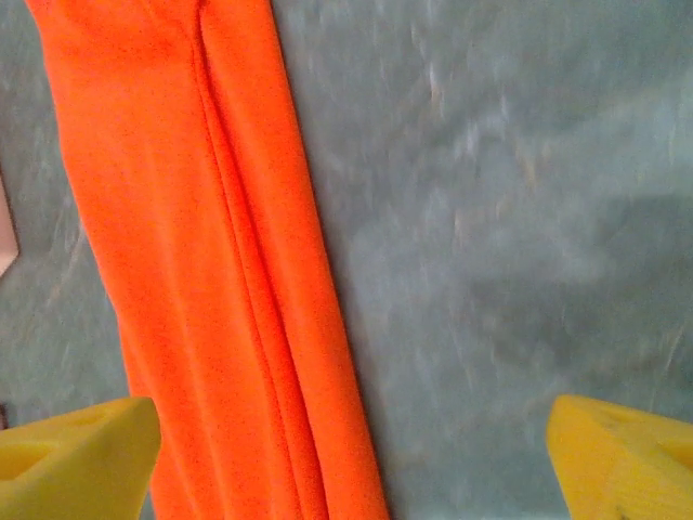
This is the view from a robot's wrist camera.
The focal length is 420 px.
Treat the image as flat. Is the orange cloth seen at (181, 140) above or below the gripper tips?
Above
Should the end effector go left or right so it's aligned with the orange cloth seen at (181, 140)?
Left
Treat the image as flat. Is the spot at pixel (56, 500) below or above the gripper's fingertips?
Below
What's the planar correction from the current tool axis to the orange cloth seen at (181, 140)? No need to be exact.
Left 9 cm and up 3 cm
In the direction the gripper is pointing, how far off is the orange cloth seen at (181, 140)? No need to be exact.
Around 17 cm
